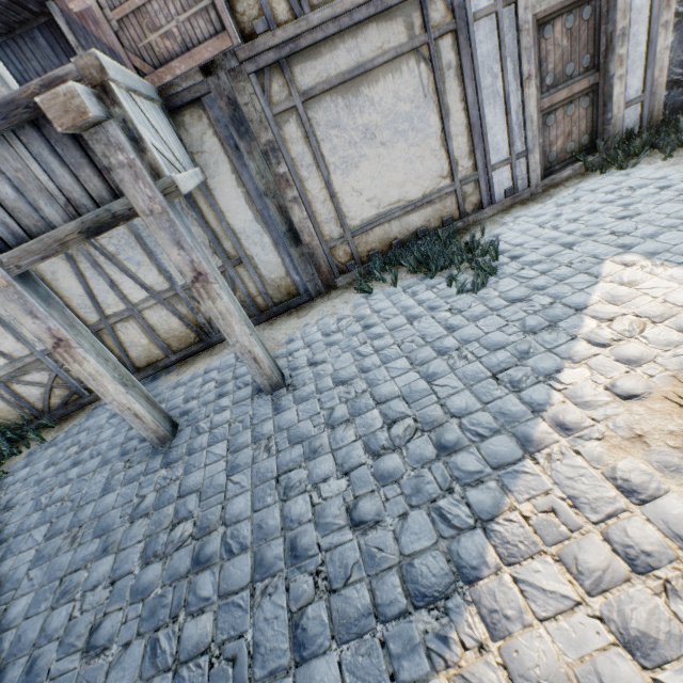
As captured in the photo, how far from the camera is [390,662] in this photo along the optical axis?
169cm

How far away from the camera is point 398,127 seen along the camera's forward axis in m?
4.55

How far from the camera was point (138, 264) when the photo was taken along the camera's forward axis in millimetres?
4621

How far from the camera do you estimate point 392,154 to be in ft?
15.4

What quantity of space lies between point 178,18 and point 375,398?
4.19 m

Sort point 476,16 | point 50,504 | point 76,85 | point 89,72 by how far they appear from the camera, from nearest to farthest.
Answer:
point 76,85
point 89,72
point 50,504
point 476,16

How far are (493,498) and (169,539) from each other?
8.27 ft

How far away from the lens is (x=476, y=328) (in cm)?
342

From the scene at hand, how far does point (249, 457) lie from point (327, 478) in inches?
35.5

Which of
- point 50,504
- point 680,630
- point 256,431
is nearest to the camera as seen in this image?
point 680,630

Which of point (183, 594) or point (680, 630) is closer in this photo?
point (680, 630)

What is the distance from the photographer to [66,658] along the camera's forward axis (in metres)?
2.32

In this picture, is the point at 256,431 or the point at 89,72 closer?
the point at 89,72

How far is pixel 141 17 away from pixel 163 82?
0.52m

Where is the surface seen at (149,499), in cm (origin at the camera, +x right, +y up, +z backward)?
(-181, -150, -323)

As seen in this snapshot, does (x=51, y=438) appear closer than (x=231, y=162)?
No

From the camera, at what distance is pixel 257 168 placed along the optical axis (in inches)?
172

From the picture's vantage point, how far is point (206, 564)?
2.49m

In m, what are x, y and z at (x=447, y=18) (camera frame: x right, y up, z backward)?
(1.28, 3.88, -4.11)

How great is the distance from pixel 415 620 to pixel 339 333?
9.83 ft

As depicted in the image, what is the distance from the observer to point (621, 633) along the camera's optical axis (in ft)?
4.87

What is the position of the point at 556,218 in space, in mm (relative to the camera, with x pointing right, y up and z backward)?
(2870, 1645, -4559)

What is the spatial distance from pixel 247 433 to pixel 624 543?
9.68 feet
